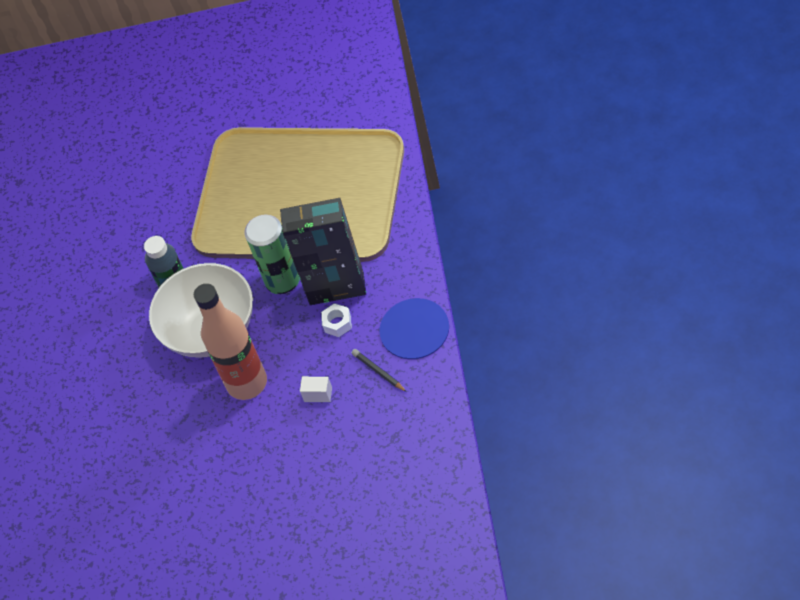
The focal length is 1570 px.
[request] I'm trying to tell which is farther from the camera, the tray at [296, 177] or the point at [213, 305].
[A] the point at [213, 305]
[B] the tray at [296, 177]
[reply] [B]
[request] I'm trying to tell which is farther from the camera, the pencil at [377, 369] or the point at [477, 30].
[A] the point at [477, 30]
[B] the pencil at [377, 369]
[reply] [A]
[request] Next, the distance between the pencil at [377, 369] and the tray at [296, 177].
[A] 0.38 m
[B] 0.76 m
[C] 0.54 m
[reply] [A]
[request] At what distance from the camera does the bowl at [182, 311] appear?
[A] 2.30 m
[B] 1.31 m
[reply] [A]
